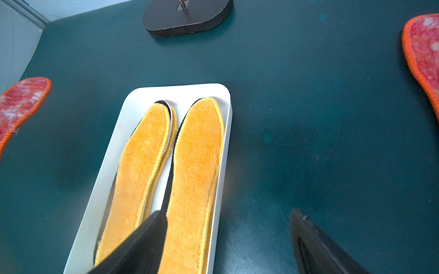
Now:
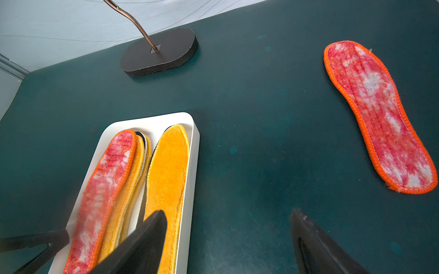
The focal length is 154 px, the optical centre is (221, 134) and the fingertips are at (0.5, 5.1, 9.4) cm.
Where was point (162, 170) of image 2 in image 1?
[191, 148]
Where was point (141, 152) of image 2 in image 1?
[166, 124]
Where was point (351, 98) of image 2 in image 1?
[436, 94]
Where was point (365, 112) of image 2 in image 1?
out of view
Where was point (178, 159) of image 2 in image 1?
[210, 137]
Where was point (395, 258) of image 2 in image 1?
out of view
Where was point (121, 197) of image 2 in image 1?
[146, 170]
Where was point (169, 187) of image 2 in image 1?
[200, 167]
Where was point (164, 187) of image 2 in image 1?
[194, 167]
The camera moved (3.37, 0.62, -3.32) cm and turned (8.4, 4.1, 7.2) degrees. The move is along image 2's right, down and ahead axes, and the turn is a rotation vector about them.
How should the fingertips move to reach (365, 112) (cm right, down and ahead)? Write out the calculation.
Same point in image 1: out of view, so can't triangulate
Depth by eye ≈ 22.3 cm
Right of the camera ≈ 20.8 cm
Down from the camera ≈ -2.9 cm
Offset = (right, down, depth) − fingertips = (20.8, -2.9, 22.3) − (0.5, 5.1, 9.4) = (20.3, -8.0, 12.9) cm
Between the fingers? no
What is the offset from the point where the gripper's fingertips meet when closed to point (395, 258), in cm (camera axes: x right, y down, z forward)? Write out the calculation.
Same point in image 1: out of view, so can't triangulate
Depth by eye ≈ 16.2 cm
Right of the camera ≈ 18.3 cm
Down from the camera ≈ 12.3 cm
Offset = (right, down, depth) − fingertips = (18.3, 12.3, 16.2) − (0.5, 5.1, 9.4) = (17.8, 7.2, 6.8) cm
Between the fingers? no
